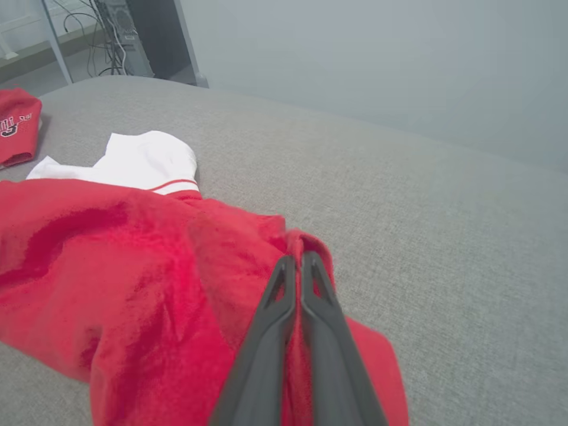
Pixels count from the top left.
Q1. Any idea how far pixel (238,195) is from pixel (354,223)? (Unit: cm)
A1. About 10.1 centimetres

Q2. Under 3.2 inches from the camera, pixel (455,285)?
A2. No

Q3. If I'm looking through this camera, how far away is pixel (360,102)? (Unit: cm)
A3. About 66.0 centimetres

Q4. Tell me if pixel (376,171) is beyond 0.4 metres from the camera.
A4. No

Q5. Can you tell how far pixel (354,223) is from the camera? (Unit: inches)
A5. About 8.8 inches

